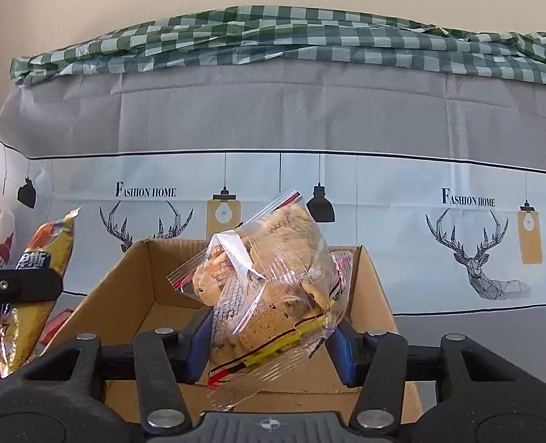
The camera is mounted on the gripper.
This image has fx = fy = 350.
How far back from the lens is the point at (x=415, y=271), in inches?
~23.0in.

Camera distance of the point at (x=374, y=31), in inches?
~23.0in.

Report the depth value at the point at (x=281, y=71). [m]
~0.605m.

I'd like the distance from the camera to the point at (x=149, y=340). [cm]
~8.8cm.

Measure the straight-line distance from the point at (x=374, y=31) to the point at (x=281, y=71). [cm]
~19.9cm.

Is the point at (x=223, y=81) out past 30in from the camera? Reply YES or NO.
NO.

